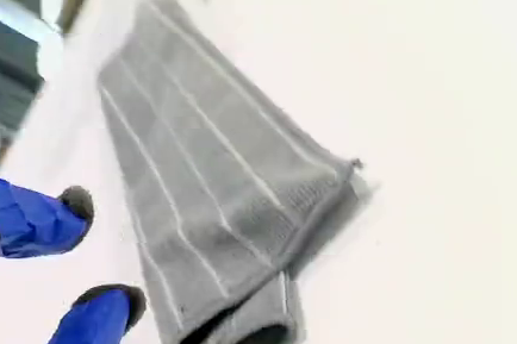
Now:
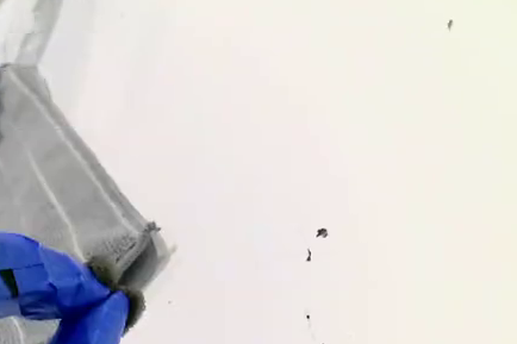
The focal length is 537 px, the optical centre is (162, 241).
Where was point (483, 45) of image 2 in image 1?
out of view
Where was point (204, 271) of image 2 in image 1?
[416, 213]
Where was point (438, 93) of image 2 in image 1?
out of view
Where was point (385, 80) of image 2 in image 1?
out of view
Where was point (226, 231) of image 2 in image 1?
[441, 168]
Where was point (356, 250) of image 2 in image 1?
out of view
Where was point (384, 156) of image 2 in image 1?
out of view
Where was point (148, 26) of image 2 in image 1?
out of view
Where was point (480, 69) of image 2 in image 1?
out of view
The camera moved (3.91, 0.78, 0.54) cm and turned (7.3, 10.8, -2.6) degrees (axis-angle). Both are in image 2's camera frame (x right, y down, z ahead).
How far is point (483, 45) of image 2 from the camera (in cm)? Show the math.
Same point in image 1: out of view, so can't triangulate
Estimated depth: about 16.9 cm
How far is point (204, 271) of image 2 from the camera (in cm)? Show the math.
Same point in image 1: (416, 213)
Lens distortion: small
Without the rotation = (416, 213) rotated by (-7.3, -10.8, 2.6) degrees = (301, 290)
Shift in x = 301 - 204 = 97 px
Pixels from centre = 301 - 162 = 139 px
Depth = (focal length * move right - pixels from centre * move ahead) / shift = (537 * 3.91 - 139 * 0.54) / 97 = (2099.67 - 75.06) / 97 = 2024.61 / 97 = 20.9 cm
